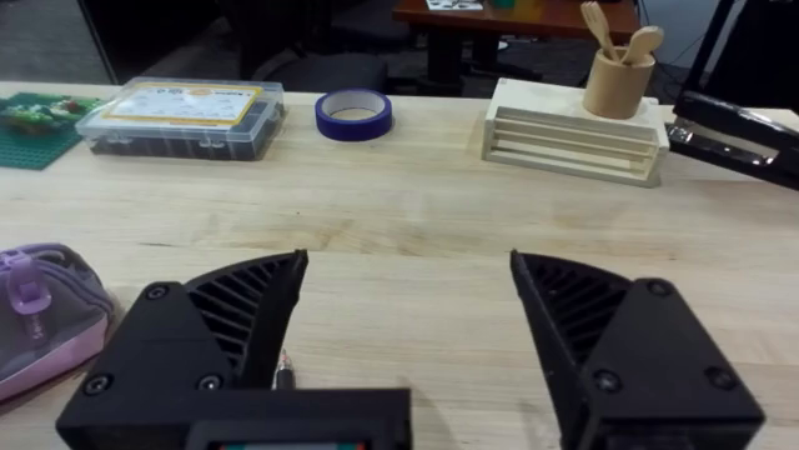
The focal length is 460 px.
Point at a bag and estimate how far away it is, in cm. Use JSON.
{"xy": [56, 306], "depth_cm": 29.8}
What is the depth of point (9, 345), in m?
0.284
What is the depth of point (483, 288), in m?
0.374
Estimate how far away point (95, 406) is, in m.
0.105
